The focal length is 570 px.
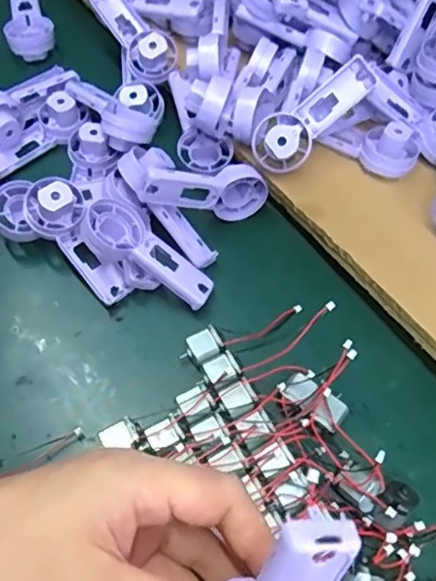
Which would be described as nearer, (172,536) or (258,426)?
(172,536)

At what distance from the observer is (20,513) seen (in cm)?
20.0

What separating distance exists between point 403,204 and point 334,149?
63mm

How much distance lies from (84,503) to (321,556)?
0.086m

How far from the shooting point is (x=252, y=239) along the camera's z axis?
0.410m

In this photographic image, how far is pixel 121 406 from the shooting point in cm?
33.8

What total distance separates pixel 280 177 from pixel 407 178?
0.090 meters

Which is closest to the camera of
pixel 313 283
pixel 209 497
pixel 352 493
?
pixel 209 497

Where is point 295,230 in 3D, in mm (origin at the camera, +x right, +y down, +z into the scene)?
(54, -43, 403)

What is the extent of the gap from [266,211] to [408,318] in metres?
0.126

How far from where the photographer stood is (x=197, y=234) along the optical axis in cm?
39.7

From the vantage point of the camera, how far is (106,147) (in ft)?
1.368

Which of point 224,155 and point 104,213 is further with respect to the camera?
point 224,155

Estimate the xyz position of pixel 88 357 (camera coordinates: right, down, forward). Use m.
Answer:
(-0.082, 0.042, 0.354)

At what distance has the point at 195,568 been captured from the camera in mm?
241

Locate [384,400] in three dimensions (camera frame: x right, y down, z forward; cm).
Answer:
(10.3, 6.8, 35.4)

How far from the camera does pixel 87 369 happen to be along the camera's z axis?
34.8cm

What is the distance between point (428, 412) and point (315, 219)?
0.142m

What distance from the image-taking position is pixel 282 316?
375mm

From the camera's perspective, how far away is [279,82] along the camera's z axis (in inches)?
16.58

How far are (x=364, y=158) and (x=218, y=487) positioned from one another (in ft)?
0.903

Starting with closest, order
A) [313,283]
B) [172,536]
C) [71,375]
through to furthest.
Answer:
[172,536] < [71,375] < [313,283]

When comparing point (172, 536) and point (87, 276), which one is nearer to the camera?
point (172, 536)
